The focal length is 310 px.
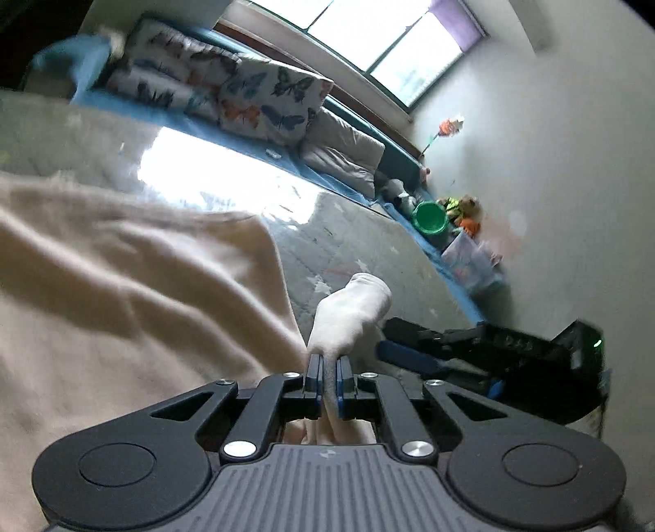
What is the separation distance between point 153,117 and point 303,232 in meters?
1.067

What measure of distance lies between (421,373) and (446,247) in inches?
72.60

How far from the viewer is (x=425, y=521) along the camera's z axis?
4.1cm

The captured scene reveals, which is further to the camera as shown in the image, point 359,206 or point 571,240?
point 571,240

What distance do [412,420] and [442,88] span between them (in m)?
3.117

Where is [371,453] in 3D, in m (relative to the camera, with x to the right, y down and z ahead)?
(0.010, 0.037, 0.061)

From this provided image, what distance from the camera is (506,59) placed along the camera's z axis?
1736mm

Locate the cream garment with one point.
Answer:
(123,295)

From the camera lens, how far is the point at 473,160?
200.5 centimetres

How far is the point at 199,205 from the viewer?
26.1 cm

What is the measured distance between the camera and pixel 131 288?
0.528 ft

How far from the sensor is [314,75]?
138.1cm

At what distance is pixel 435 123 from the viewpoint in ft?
7.582

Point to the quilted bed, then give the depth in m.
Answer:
(348, 246), 0.407 m

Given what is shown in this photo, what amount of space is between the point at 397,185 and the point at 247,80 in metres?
1.252

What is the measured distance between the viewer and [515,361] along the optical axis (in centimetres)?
17.5

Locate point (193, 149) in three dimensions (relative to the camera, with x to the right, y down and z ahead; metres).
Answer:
(-0.166, -0.169, 0.317)

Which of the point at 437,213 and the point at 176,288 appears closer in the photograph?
the point at 176,288

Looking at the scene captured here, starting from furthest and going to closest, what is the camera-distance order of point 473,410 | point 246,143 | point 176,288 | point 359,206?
point 246,143, point 359,206, point 176,288, point 473,410
